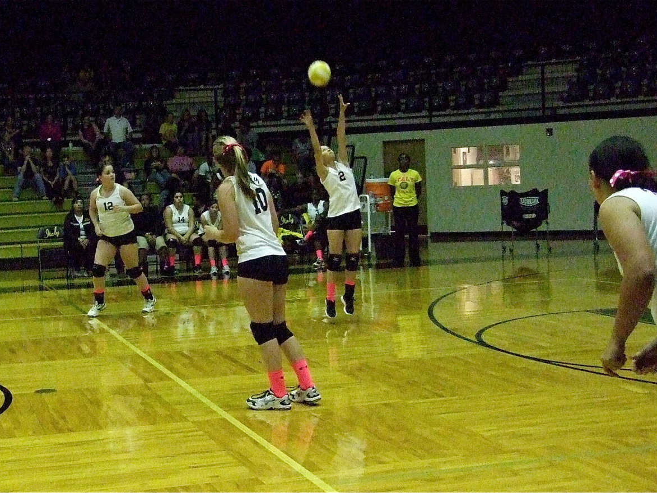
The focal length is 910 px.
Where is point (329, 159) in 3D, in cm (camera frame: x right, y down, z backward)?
(1, -100, -1052)

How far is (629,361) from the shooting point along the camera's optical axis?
311 inches

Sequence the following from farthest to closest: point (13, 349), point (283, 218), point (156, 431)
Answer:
point (283, 218), point (13, 349), point (156, 431)

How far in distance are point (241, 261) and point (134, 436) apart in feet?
4.71

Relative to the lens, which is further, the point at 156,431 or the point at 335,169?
the point at 335,169

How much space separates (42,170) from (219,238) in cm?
1540

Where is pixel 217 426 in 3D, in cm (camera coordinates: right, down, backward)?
(-76, 123, -621)

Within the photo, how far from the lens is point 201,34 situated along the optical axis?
26622 millimetres

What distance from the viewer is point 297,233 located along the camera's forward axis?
1777 cm

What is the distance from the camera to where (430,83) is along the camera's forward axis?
24.5 metres

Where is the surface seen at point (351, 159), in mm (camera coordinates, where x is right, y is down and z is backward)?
(574, -2177, -22672)

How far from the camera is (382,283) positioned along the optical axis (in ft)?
47.6

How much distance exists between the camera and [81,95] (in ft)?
79.0

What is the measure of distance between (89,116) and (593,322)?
54.8 feet

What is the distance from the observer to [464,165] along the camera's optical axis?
81.4 feet

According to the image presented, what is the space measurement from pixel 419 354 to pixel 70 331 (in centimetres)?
455

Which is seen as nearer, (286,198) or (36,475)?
(36,475)

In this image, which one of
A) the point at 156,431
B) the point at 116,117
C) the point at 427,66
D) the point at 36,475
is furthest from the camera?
the point at 427,66

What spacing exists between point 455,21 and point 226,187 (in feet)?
70.0

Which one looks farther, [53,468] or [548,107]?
[548,107]

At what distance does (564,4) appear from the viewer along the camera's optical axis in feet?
84.6

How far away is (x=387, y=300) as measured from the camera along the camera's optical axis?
41.2 ft

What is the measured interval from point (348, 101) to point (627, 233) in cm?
2223
